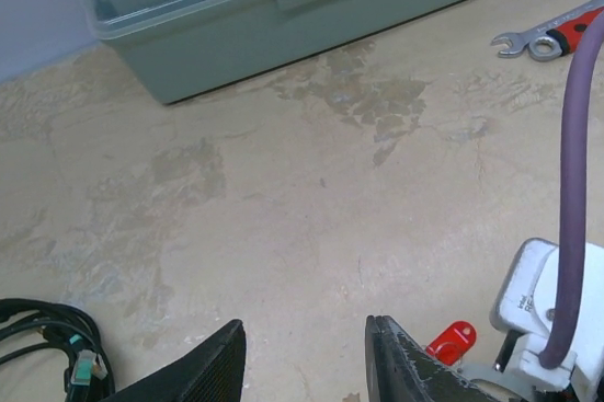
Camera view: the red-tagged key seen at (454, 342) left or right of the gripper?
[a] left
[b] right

[b]

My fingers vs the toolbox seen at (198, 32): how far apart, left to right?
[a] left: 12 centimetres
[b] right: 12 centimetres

[a]

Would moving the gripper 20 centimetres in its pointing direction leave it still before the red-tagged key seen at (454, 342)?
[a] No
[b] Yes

[a]

